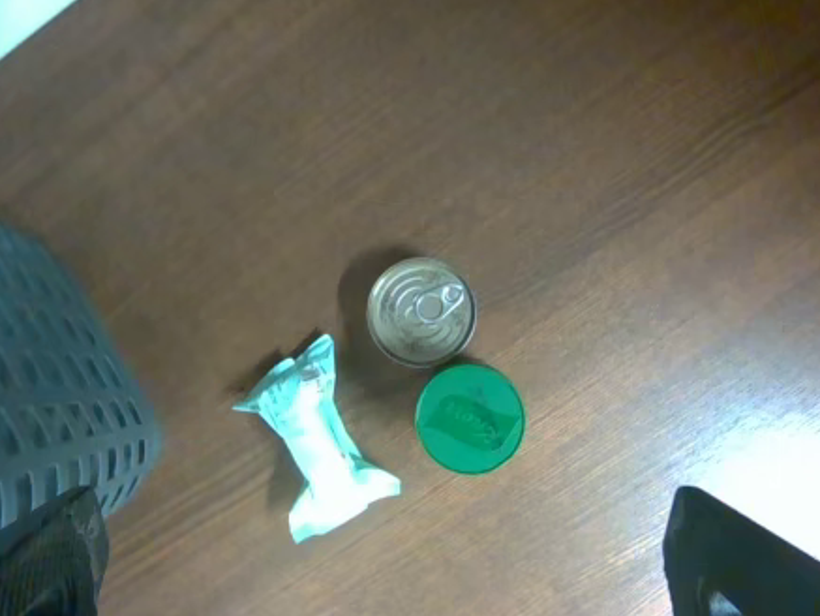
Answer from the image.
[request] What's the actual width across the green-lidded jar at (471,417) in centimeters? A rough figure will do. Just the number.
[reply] 6
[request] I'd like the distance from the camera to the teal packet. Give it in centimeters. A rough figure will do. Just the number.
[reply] 42
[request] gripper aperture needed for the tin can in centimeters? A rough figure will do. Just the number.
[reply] 7
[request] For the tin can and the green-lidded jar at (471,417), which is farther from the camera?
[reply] tin can
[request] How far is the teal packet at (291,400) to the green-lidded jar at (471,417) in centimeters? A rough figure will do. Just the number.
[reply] 13
